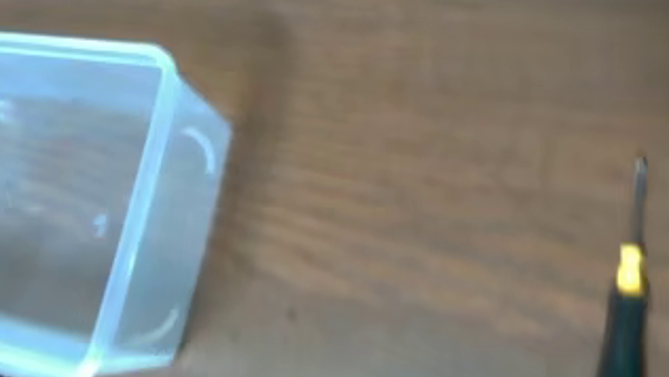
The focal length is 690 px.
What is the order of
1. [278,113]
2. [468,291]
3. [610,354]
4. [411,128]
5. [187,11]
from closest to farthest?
1. [610,354]
2. [468,291]
3. [411,128]
4. [278,113]
5. [187,11]

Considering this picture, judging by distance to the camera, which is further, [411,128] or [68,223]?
[68,223]

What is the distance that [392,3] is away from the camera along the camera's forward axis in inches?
17.37

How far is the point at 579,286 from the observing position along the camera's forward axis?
0.367 meters

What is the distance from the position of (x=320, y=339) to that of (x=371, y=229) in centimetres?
7.1

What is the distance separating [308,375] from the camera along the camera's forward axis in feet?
1.314

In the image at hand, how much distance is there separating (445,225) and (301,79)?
0.136m

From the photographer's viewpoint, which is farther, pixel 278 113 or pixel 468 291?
pixel 278 113

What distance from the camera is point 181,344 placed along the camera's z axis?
430mm

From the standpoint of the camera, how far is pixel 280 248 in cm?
42.5

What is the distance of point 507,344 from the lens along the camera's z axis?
0.371 metres

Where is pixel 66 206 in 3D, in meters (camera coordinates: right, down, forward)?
(-0.187, 0.012, 0.481)

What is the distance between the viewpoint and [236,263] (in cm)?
43.2

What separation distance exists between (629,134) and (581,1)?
0.087 metres

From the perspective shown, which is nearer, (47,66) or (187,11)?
(47,66)

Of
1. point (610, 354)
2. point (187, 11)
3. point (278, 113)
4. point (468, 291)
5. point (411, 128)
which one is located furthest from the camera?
point (187, 11)

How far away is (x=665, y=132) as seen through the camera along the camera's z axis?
0.371 m

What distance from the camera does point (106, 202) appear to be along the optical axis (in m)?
0.471

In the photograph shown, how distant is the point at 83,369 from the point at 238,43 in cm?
23.8

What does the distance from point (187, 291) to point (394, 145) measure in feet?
0.511

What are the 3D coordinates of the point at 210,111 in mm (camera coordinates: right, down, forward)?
(-75, -47, 419)

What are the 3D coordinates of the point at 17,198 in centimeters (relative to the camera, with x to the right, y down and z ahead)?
(-22.9, 0.7, 49.6)

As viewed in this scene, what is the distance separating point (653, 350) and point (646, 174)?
9.2 cm
